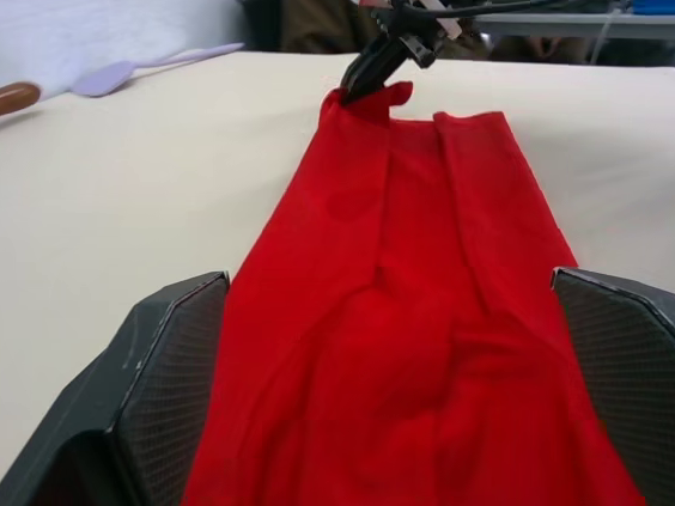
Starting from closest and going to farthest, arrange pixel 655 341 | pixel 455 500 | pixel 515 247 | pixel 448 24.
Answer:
pixel 655 341
pixel 455 500
pixel 515 247
pixel 448 24

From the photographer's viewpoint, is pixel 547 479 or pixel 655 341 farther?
pixel 547 479

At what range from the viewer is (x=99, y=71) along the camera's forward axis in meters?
0.688

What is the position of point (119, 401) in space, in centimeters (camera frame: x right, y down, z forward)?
(-2.7, 1.9, 5.9)

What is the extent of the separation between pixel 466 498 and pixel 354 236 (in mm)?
153

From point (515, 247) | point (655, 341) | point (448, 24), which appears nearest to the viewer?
point (655, 341)

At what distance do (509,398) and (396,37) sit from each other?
0.302 metres

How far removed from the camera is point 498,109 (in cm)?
48.3

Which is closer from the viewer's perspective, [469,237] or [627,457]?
[627,457]

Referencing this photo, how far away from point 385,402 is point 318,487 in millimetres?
38

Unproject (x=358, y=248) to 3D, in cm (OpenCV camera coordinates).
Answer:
(1.2, -0.3, 26.5)

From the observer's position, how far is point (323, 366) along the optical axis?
19.6cm

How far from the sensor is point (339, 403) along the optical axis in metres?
0.179

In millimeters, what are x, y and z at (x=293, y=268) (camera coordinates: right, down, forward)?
(-24, 8, 257)

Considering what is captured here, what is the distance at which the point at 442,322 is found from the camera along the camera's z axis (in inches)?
8.38

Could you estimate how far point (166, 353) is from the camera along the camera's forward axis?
0.226ft

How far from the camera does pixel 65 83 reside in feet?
2.118

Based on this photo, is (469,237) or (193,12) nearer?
(469,237)

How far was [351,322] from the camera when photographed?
21.8 cm

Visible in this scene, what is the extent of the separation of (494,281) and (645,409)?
165 mm

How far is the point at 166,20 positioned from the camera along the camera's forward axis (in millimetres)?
755

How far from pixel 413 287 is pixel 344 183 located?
11.9 centimetres

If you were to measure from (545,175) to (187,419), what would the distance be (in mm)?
353
